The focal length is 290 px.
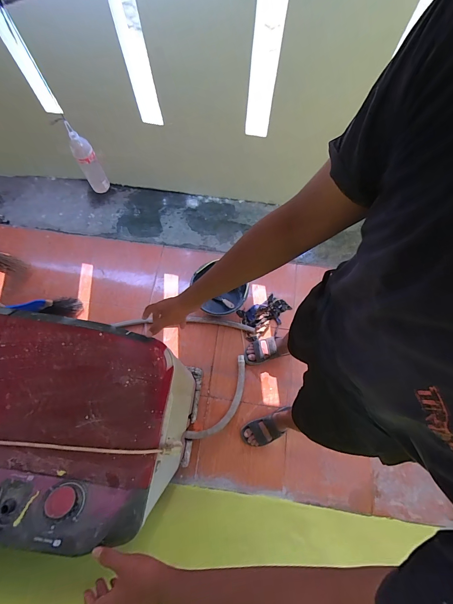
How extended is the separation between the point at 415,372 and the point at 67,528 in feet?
2.022

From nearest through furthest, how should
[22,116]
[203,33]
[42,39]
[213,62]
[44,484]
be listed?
[44,484]
[42,39]
[203,33]
[213,62]
[22,116]

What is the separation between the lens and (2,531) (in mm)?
498

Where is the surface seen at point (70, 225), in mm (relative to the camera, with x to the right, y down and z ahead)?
(-894, -440, 1644)

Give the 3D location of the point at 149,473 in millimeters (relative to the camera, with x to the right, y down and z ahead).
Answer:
(-159, 354, 600)

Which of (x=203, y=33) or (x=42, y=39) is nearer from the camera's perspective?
(x=42, y=39)

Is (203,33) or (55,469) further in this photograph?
(203,33)

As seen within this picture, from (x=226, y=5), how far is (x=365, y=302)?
1043 mm

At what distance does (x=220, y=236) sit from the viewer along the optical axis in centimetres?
167.8

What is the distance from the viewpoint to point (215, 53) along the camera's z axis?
102.9 centimetres

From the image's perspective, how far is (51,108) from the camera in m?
1.339

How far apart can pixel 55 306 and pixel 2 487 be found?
3.354ft

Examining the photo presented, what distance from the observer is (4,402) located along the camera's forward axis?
0.614 m

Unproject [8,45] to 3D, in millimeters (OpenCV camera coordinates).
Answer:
(-781, -923, 1023)

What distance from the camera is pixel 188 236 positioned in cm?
169.1

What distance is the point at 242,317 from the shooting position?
1.506 meters

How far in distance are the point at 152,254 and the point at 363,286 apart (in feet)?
5.128

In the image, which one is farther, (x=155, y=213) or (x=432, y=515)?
(x=155, y=213)

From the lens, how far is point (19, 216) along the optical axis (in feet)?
5.450

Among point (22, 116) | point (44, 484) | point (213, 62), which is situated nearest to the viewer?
point (44, 484)

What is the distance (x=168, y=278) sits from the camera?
62.76 inches

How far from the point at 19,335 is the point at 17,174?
5.449 feet

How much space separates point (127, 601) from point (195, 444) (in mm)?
870
